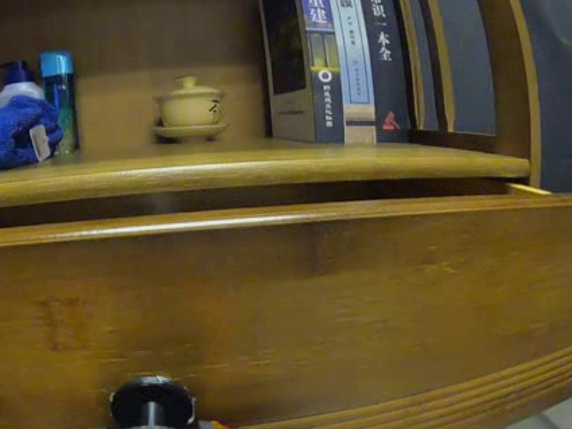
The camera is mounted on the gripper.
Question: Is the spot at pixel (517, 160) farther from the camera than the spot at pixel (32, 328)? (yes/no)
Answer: yes

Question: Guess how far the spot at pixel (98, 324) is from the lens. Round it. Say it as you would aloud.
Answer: twelve centimetres

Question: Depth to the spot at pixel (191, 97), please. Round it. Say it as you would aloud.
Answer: forty-six centimetres

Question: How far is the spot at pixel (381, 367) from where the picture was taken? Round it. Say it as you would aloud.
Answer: fifteen centimetres

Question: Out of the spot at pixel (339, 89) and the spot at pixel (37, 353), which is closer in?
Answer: the spot at pixel (37, 353)

